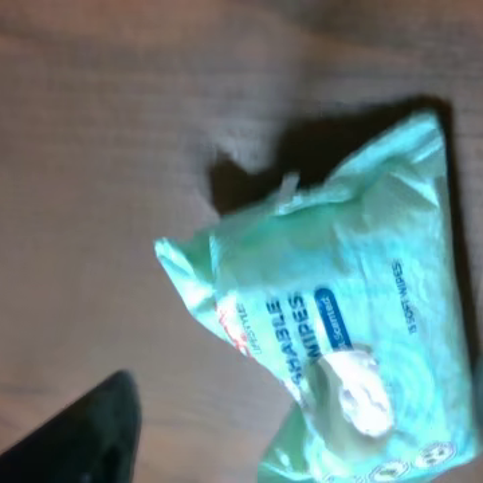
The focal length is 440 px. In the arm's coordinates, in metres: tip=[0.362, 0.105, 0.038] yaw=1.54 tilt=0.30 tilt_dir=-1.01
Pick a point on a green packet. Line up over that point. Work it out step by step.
Green packet: pixel (314, 279)
Where the gripper would land: (311, 347)
Offset right in the image ≈ 0.000 m
Offset up in the image ≈ 0.016 m
Image right, in the arm's axes = (cos(yaw), sin(yaw)) = (cos(1.54), sin(1.54)) = (0.031, 1.000)
Image up, in the arm's axes = (-sin(yaw), cos(yaw)) = (-1.000, 0.031)
Move = offset right × image right + offset up × image up = 0.000 × (0.031, 1.000) + 0.016 × (-1.000, 0.031) = (-0.016, 0.000) m
New position = tip + move = (0.362, 0.105) + (-0.016, 0.000) = (0.346, 0.105) m
Length of the move = √((-0.016)² + 0.000²) = 0.016 m
Already lined up (within 0.02 m)? 0.016 < 0.02, so yes
